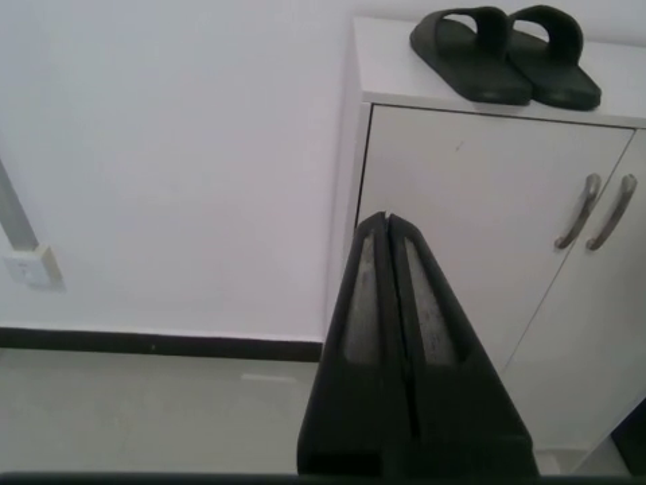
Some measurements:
the white cabinet near (460, 189) distance from lens (cm) = 40.3
the spot at pixel (115, 360) / the white cabinet near (460, 189) distance (cm) = 80.5
range the spot at pixel (150, 166) to the spot at pixel (124, 259) (cm) = 19.7
direct distance the spot at pixel (276, 55)–the spot at pixel (475, 120) (cm) = 32.4
the spot at pixel (150, 166) z-depth (cm) = 68.0
